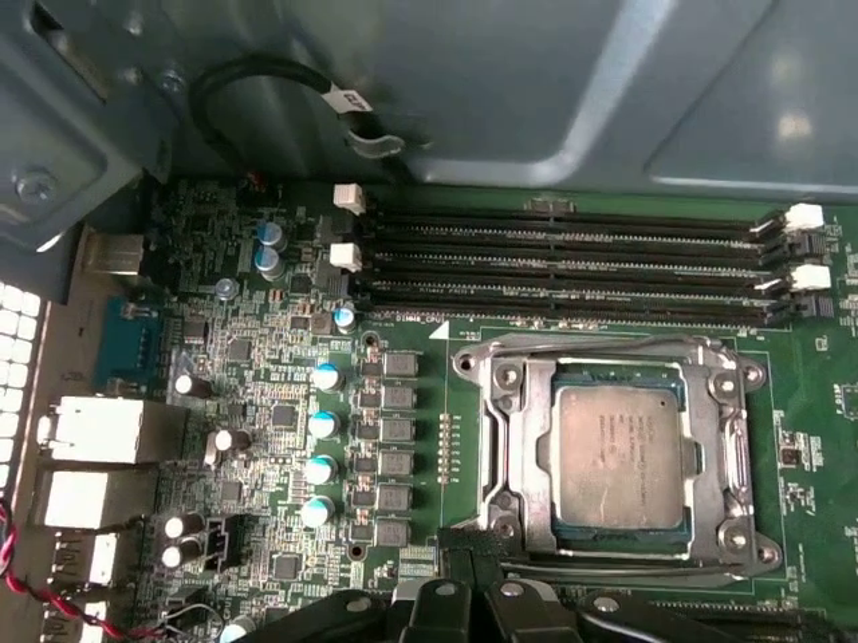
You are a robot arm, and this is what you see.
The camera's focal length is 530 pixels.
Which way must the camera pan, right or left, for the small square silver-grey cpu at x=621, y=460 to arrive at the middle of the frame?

right

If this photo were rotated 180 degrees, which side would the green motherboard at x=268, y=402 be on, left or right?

right

